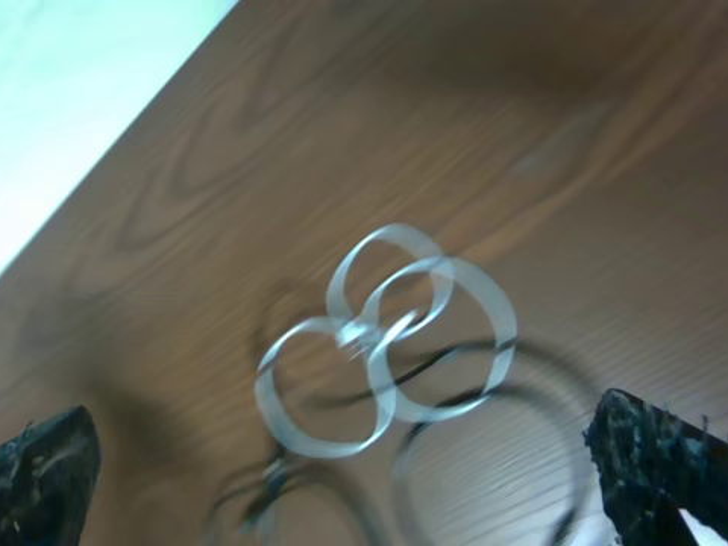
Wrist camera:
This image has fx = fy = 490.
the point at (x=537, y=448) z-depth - 35.7 cm
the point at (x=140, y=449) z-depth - 49.2 cm
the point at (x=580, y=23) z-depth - 36.0 cm
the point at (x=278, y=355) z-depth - 43.7 cm
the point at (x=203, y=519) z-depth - 45.9 cm
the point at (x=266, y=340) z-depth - 44.3 cm
